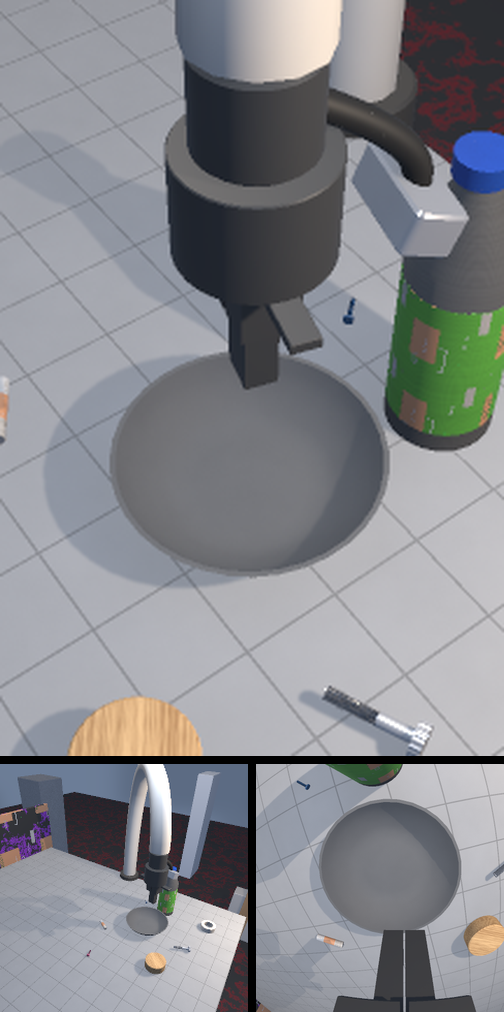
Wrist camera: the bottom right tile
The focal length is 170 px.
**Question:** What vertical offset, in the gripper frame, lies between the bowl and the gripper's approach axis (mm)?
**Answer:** Up: 6mm

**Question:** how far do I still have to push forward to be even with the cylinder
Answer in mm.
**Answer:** About 97mm

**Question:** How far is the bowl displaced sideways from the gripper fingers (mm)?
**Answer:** Left: 16mm

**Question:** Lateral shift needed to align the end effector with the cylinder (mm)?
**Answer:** Right: 113mm

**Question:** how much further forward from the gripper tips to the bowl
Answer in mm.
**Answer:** About 117mm

